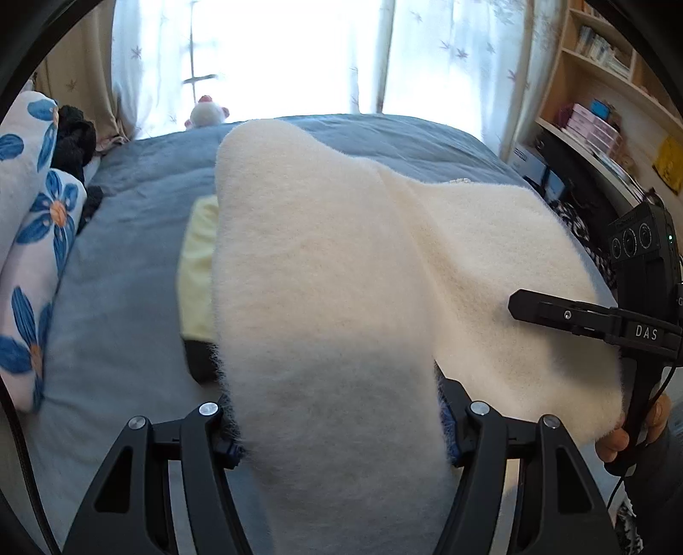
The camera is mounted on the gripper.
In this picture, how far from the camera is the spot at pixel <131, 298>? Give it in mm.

Somewhere near 362 mm.

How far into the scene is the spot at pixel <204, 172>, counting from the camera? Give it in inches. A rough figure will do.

Close to 23 in.

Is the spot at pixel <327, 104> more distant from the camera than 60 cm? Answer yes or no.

Yes.

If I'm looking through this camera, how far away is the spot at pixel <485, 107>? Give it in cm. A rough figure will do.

Around 87 cm.

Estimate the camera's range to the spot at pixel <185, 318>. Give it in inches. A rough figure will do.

13 in.

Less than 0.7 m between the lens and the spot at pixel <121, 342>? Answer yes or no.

Yes.

